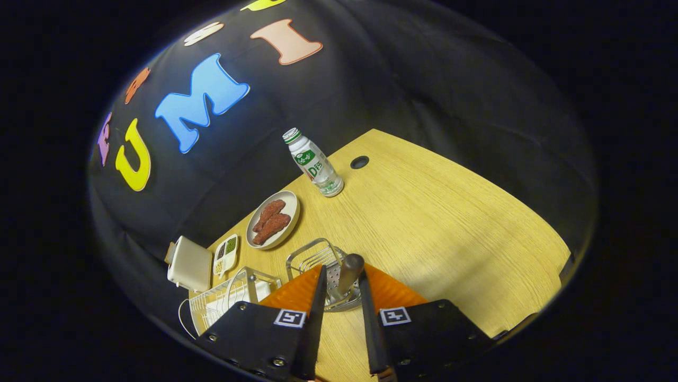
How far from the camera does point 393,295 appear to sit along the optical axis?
0.293 ft

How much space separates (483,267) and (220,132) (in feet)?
2.392

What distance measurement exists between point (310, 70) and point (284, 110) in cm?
18.1

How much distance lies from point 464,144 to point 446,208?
40.2cm

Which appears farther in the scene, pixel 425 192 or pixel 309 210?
pixel 309 210

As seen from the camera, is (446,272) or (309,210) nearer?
(446,272)

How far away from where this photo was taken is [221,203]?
1.787ft

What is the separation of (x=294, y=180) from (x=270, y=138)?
184 millimetres

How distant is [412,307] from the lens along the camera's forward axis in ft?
0.222

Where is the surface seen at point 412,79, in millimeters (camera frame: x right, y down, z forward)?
(251, -495, 454)

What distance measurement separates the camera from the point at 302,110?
48.7 centimetres

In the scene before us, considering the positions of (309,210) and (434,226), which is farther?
(309,210)

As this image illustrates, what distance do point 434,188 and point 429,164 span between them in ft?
0.242

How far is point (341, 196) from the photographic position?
1.296 ft

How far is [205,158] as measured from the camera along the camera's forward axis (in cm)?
44.1

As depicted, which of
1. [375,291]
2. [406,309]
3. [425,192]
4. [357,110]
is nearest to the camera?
[406,309]

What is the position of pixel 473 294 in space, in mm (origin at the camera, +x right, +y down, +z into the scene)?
(159, 137, 134)

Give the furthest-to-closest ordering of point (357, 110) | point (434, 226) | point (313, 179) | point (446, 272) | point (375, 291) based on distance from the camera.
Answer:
point (357, 110) > point (313, 179) > point (434, 226) > point (446, 272) > point (375, 291)

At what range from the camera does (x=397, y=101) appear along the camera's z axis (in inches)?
22.03

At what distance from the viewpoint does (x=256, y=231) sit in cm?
44.3

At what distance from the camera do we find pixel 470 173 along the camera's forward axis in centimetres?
25.1

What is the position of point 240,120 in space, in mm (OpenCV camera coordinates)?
(-332, -282, 429)

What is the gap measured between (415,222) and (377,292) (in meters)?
0.185
